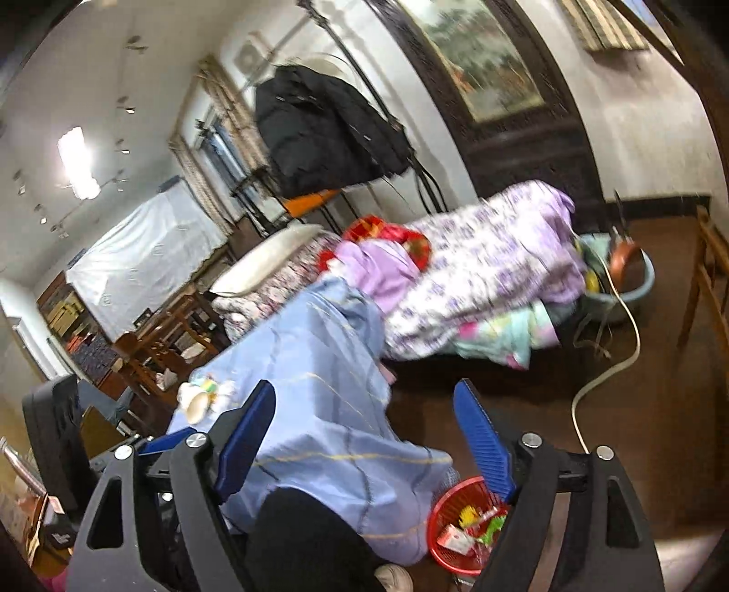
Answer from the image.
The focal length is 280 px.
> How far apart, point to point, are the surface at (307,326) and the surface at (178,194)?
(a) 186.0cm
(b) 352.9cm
b
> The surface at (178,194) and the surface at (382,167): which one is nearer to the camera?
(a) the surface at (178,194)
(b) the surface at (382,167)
b
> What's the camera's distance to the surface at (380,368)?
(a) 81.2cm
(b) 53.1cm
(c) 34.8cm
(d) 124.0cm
a
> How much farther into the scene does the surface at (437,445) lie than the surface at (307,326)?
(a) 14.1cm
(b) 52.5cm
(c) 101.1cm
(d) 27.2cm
a
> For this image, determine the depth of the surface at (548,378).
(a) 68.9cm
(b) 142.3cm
a
